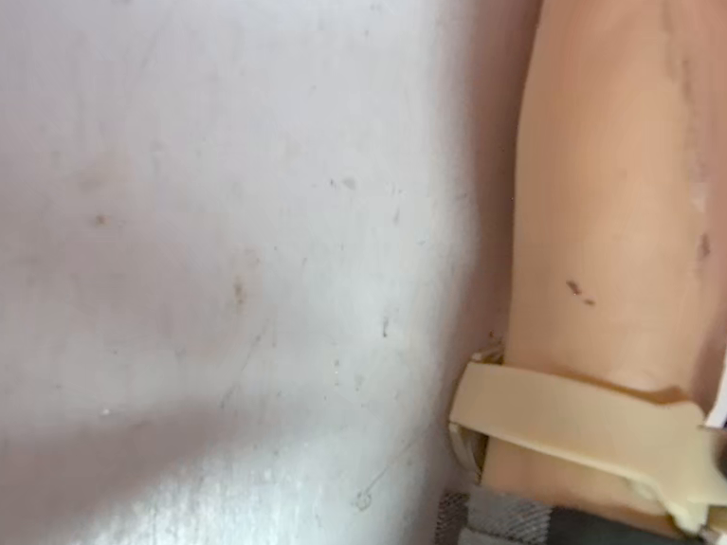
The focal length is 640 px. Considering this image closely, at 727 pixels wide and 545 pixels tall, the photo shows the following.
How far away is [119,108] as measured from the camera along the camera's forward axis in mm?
89

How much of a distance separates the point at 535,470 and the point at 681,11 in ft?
0.29

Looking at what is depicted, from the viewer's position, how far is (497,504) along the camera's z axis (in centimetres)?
13.2

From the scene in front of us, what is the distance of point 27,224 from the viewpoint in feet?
0.27

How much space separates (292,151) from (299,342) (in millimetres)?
32

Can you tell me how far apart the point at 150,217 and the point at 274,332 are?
0.03 m

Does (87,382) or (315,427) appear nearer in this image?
(87,382)

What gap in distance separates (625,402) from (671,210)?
0.114 ft

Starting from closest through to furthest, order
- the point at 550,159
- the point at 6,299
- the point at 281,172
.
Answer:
the point at 6,299 → the point at 281,172 → the point at 550,159

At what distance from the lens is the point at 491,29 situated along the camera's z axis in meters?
0.14

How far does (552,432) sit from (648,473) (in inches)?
0.75

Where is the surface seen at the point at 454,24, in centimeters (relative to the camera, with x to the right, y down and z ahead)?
(1.7, -4.5, 13.3)

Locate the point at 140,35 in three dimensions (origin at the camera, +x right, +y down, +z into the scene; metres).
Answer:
(-0.031, -0.030, 0.090)

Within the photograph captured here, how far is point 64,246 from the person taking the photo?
3.37 inches

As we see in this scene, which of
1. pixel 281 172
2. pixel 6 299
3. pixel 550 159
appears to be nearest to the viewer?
pixel 6 299

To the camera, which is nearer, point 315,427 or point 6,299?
point 6,299

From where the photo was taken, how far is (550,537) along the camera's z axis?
0.13m

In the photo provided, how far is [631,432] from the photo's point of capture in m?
0.13

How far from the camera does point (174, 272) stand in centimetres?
9.7

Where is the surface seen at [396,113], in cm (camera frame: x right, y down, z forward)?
(0.5, -2.7, 12.5)

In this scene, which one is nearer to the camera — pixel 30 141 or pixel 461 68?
pixel 30 141

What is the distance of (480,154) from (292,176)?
0.05m

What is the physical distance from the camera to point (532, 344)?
13.4 cm
